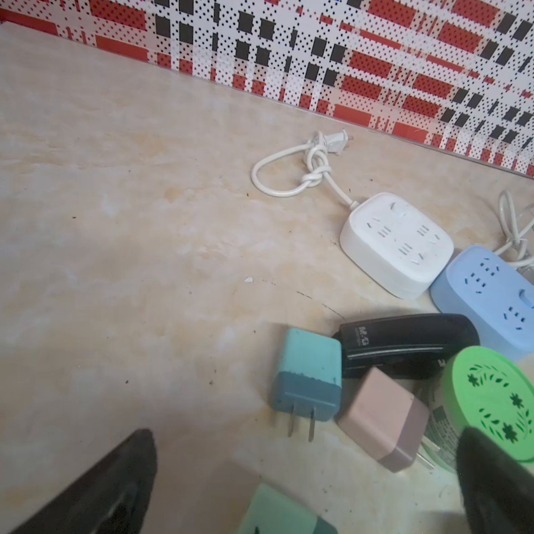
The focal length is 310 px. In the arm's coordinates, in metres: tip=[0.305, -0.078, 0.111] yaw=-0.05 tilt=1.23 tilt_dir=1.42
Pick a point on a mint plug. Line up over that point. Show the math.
Mint plug: at (283, 519)
Going straight down, the gripper lands at: (259, 497)
Offset right in the image ≈ 0.012 m
Offset up in the image ≈ -0.007 m
Image right, in the arm's axes = (cos(yaw), sin(yaw)) = (cos(-0.05), sin(-0.05)) = (0.999, -0.050)
Image up, in the arm's axes = (-sin(yaw), cos(yaw)) = (0.050, 0.999)
Move = offset right * image right + offset up * image up = 0.012 * (0.999, -0.050) + (-0.007) * (0.050, 0.999) = (0.012, -0.008) m
Target = tip + move = (0.305, -0.078) + (0.012, -0.008) = (0.317, -0.086) m
Length of the move = sqrt(0.012^2 + (-0.008)^2) = 0.014 m
Lined up already (within 0.02 m)? 0.014 < 0.02, so yes
